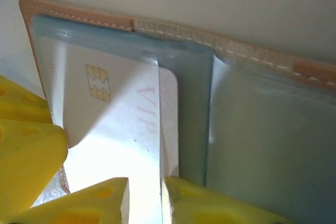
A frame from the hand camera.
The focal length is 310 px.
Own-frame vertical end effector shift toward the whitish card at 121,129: up
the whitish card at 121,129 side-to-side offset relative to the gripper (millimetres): 8 to the left
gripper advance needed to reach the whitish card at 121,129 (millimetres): 10
